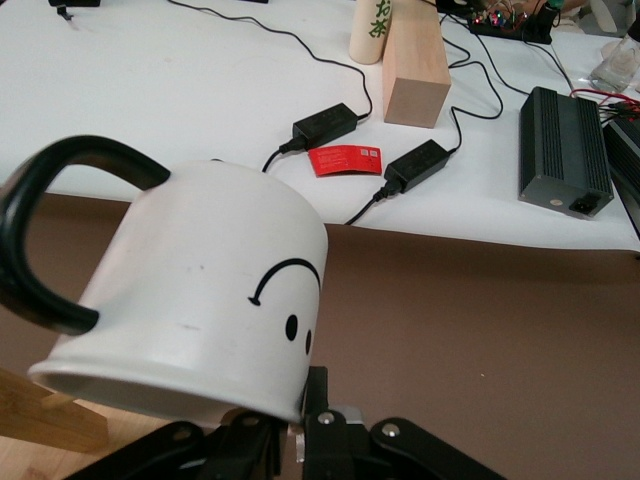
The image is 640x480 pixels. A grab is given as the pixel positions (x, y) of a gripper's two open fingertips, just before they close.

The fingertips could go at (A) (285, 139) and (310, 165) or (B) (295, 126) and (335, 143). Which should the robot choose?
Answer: B

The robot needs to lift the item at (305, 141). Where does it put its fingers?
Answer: [[288, 129], [329, 146]]

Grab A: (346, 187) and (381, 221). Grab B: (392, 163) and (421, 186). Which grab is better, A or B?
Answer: B

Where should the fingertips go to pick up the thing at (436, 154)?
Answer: [[394, 156], [433, 185]]

